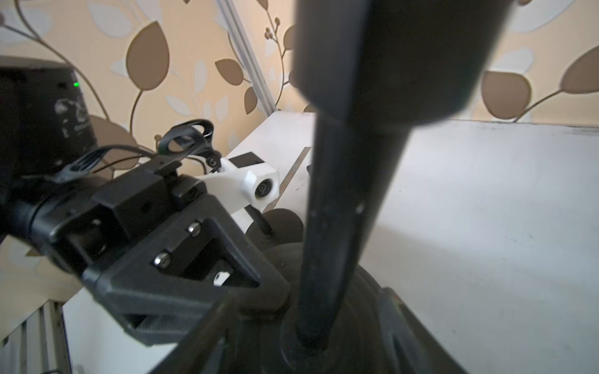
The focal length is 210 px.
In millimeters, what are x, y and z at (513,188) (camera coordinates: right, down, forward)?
(302, 7, 303)

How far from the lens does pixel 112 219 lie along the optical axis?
0.12m

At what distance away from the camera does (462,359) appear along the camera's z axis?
20.6cm

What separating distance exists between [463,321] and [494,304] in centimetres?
3.8

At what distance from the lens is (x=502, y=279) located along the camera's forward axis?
237 mm

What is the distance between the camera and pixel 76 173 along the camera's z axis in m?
0.14

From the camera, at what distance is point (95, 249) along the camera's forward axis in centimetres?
11.1

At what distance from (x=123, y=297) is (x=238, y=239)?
0.06 m

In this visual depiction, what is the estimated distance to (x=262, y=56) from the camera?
2.111 ft

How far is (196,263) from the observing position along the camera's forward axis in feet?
0.44

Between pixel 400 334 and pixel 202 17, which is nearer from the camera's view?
pixel 400 334

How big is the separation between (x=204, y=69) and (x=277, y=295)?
2.157 feet

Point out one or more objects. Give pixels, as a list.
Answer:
- thin black pole [337, 211]

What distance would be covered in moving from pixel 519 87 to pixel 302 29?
52.6 centimetres

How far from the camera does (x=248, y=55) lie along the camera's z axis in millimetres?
655

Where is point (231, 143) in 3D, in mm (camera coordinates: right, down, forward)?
(-245, -126, 704)

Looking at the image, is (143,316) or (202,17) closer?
(143,316)
